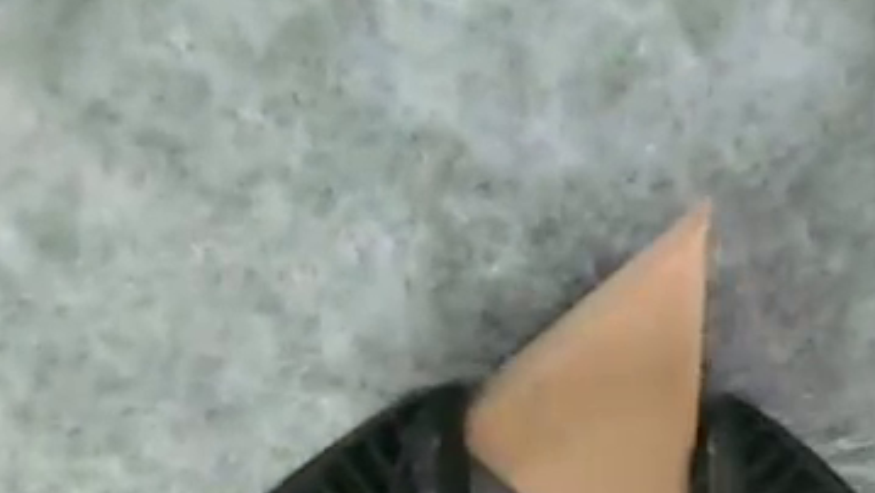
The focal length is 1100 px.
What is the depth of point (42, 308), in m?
0.11
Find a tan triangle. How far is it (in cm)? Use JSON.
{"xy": [605, 401], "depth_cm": 11.0}
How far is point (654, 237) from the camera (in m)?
0.11
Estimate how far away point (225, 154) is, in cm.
10.7
